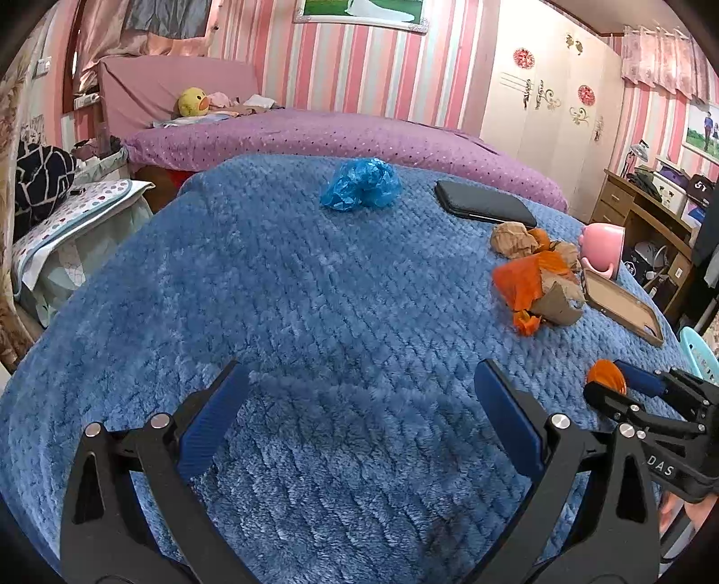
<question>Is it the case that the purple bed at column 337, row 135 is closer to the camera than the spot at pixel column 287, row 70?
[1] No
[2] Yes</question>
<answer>[2] Yes</answer>
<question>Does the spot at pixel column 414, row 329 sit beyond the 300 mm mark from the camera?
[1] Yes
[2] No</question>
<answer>[2] No</answer>
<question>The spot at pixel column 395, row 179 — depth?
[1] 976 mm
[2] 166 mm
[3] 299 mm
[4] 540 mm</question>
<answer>[3] 299 mm</answer>
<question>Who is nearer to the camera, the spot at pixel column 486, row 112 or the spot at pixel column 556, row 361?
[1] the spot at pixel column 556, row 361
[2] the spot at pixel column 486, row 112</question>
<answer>[1] the spot at pixel column 556, row 361</answer>
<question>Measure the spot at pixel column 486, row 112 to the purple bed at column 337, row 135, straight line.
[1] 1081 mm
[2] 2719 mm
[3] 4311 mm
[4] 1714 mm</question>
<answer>[4] 1714 mm</answer>
